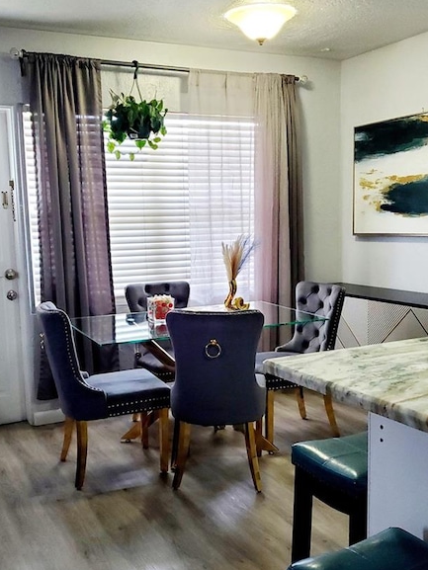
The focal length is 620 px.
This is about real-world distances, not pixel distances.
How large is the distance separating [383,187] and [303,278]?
95 cm

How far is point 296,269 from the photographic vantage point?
5.02 m

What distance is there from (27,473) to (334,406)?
225 centimetres

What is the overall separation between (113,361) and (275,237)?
159 centimetres

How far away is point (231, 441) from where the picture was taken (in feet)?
12.7

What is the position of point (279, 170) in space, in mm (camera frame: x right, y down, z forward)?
(510, -893, 4904)

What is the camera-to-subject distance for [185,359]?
301 centimetres

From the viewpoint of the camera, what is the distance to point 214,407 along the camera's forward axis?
3.04 m

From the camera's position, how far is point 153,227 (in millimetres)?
4630

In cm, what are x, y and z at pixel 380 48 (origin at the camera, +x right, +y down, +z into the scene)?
(126, -179, 481)

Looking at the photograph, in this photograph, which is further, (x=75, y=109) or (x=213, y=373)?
(x=75, y=109)

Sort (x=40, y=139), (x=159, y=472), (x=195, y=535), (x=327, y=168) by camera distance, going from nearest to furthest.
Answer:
(x=195, y=535)
(x=159, y=472)
(x=40, y=139)
(x=327, y=168)

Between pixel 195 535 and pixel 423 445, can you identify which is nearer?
pixel 423 445

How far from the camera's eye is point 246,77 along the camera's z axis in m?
4.81

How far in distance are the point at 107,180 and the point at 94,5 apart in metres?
1.15

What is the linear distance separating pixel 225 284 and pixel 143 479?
1952 mm

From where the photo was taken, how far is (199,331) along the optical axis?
2.93 metres

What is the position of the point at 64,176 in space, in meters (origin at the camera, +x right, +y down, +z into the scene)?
(-0.98, -0.71, 4.11)

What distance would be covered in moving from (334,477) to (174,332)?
1.47 m

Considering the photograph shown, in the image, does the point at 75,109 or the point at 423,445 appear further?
the point at 75,109

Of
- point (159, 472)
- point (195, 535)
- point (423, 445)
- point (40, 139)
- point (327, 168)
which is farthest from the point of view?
point (327, 168)

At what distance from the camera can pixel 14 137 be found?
4.14 meters

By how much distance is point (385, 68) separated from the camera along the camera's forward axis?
4.75 m
